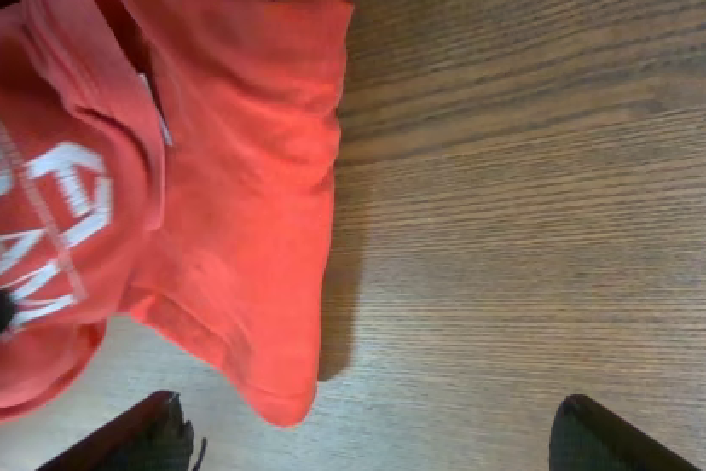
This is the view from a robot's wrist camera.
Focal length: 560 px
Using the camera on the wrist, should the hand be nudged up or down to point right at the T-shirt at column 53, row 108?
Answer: up
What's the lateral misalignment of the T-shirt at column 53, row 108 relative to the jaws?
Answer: left 4.4 inches
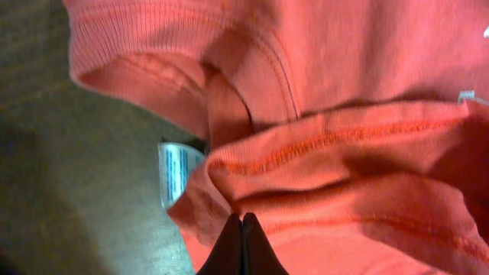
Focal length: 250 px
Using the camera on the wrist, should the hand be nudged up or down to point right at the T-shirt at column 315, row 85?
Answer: up
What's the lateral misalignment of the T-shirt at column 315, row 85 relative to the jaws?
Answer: right 1.2 inches
